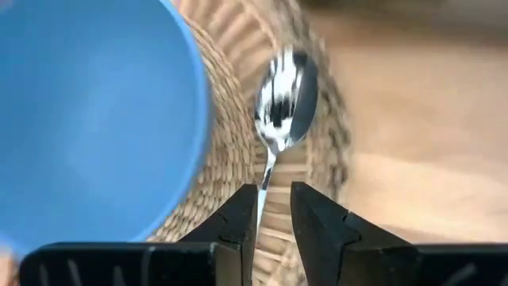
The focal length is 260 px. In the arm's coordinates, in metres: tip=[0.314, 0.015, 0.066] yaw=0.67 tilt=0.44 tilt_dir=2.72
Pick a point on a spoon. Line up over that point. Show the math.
Spoon: pixel (286, 100)
Going straight down, the gripper lands at: (287, 175)
Error right in the image ≈ 0.000 m
Error up in the image ≈ 0.047 m
Image right, in the arm's axes = (cos(yaw), sin(yaw)) = (cos(0.67), sin(0.67)) = (0.784, 0.621)
Image up, in the arm's axes = (-sin(yaw), cos(yaw)) = (-0.621, 0.784)
Move = error right × image right + error up × image up = 0.000 × (0.784, 0.621) + 0.047 × (-0.621, 0.784) = (-0.029, 0.037) m
New position = tip + move = (0.314, 0.015) + (-0.029, 0.037) = (0.285, 0.052) m
Length of the move = √((-0.029)² + 0.037²) = 0.047 m
Lined up before the move (within 0.02 m)? 0.047 ≥ 0.02, so no
